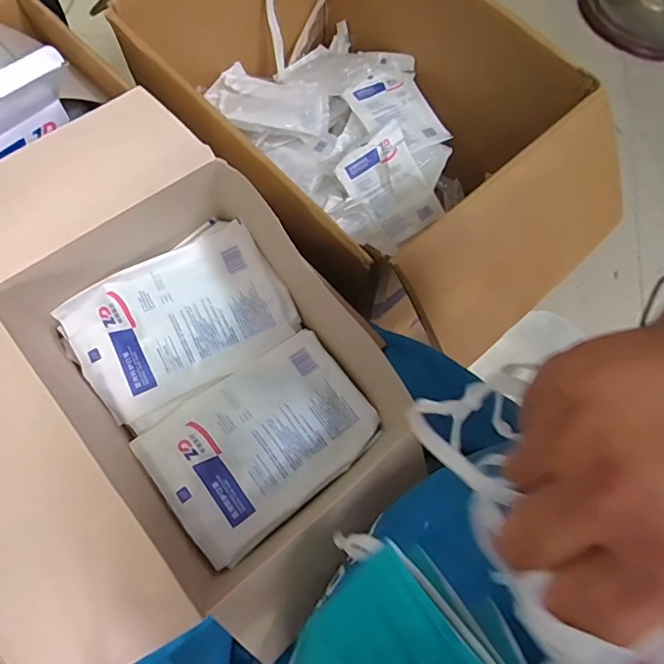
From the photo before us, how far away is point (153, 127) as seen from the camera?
0.381 meters

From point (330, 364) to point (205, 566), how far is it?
0.202 meters

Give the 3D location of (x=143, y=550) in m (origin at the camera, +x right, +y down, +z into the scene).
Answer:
(-0.123, 0.142, 0.334)

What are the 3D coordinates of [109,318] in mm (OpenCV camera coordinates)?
(-203, -13, 464)

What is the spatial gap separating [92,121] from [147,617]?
349 millimetres

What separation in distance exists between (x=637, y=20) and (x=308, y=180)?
4.723ft

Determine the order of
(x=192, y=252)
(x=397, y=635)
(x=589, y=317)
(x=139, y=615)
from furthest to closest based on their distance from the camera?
(x=589, y=317), (x=192, y=252), (x=139, y=615), (x=397, y=635)

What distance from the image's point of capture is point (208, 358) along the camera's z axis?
0.471m

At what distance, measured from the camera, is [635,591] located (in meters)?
0.142

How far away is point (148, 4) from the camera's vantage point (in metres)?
0.770

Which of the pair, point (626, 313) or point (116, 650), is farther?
point (626, 313)

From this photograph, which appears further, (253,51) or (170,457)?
(253,51)

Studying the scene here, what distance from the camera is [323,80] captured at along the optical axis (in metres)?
0.953

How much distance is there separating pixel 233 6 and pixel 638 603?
102.0 centimetres

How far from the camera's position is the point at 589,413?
158 mm

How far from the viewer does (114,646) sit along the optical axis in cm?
35.4

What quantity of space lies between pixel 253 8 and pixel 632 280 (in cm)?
103.4

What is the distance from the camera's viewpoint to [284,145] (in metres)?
0.939

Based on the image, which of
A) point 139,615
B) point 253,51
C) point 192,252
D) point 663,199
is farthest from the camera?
point 663,199

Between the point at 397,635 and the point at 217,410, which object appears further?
the point at 217,410

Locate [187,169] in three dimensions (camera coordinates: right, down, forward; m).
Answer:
(-0.113, -0.127, 0.396)

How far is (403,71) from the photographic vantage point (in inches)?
38.23

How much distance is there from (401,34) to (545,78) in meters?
0.311
